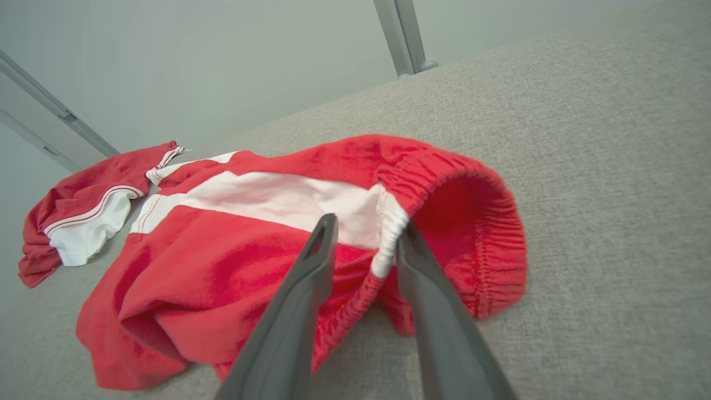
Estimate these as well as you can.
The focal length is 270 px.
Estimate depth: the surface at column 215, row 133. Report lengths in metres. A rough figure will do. About 0.77 metres
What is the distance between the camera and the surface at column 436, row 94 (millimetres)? About 243 millimetres
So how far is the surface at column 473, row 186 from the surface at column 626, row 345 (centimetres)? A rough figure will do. About 8 centimetres
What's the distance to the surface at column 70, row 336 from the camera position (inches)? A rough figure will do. About 9 inches
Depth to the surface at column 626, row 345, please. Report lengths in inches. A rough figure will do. About 3 inches
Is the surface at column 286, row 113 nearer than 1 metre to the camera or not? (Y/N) Y
